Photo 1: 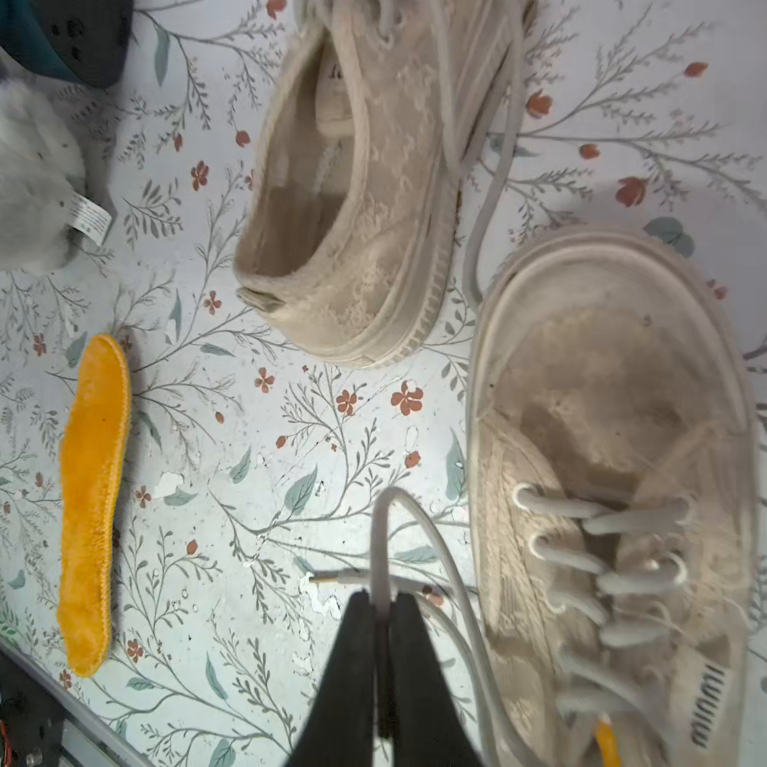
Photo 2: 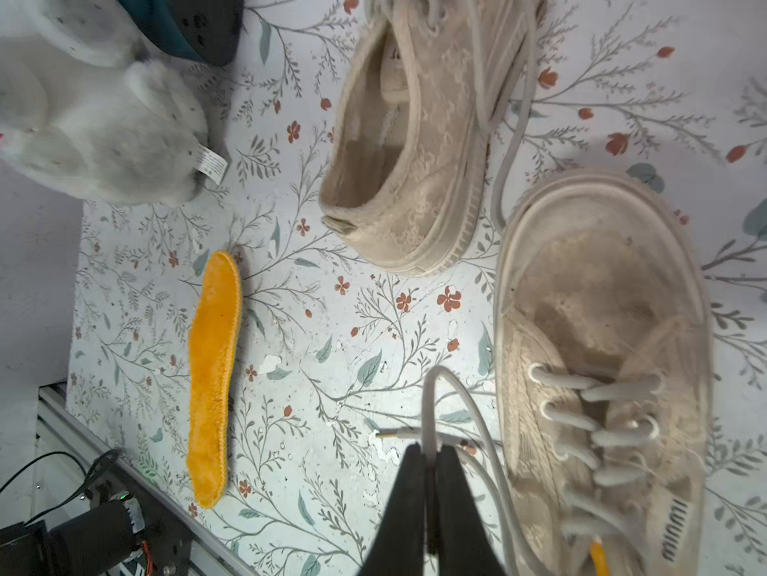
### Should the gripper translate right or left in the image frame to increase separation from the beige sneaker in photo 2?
left

